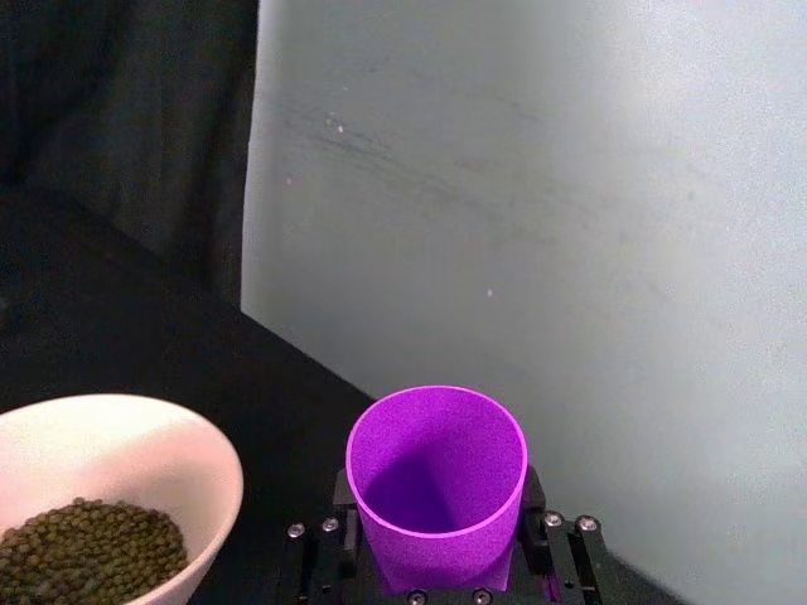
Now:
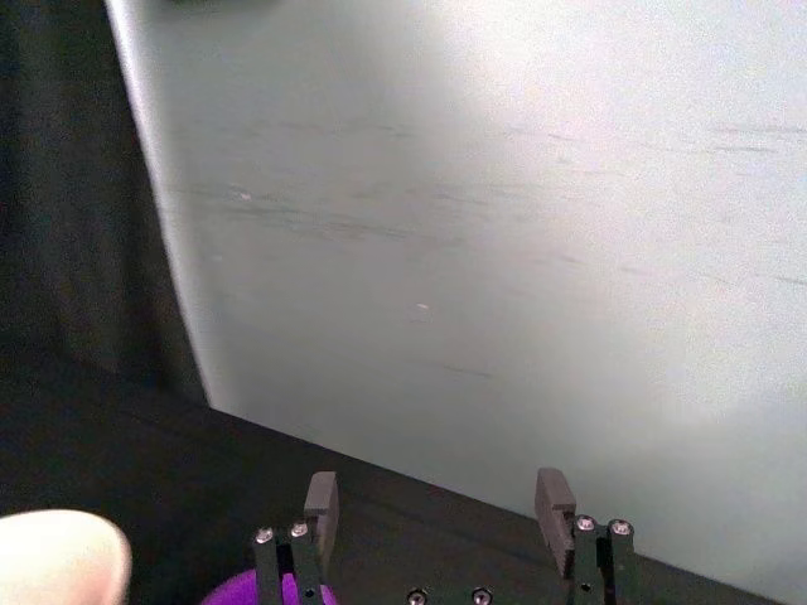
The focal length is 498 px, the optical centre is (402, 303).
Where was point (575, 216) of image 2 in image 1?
[682, 252]
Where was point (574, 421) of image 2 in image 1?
[603, 448]
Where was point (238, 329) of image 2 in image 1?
[288, 258]
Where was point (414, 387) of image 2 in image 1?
[451, 367]
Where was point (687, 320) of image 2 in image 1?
[758, 388]
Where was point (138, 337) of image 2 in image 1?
[191, 236]
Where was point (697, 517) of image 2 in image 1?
[693, 574]
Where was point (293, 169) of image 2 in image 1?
[400, 117]
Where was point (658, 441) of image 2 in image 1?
[682, 493]
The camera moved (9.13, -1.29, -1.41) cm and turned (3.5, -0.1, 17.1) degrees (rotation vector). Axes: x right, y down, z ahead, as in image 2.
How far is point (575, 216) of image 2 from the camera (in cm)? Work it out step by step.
In image 1: (682, 252)
Lens distortion: small
Without the rotation = (682, 252) rotated by (-3.5, 0.1, -17.1) degrees = (658, 203)
Disparity in x = 658 − 575 = 83 px
Pixels from centre = 658 − 402 = 256 px
Depth = (focal length × move right − pixels from centre × move ahead) ÷ disparity = (498 × 9.13 − 256 × (-1.41)) ÷ 83 = (4546.74 − (-360.96)) ÷ 83 = 4907.7 ÷ 83 = 59.1 cm
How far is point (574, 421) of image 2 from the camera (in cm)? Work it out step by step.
In image 1: (603, 448)
Lens distortion: small
Without the rotation = (603, 448) rotated by (-3.5, 0.1, -17.1) degrees = (646, 414)
Disparity in x = 646 − 574 = 72 px
Pixels from centre = 646 − 402 = 244 px
Depth = (focal length × move right − pixels from centre × move ahead) ÷ disparity = (498 × 9.13 − 244 × (-1.41)) ÷ 72 = (4546.74 − (-344.04)) ÷ 72 = 4890.78 ÷ 72 = 67.9 cm
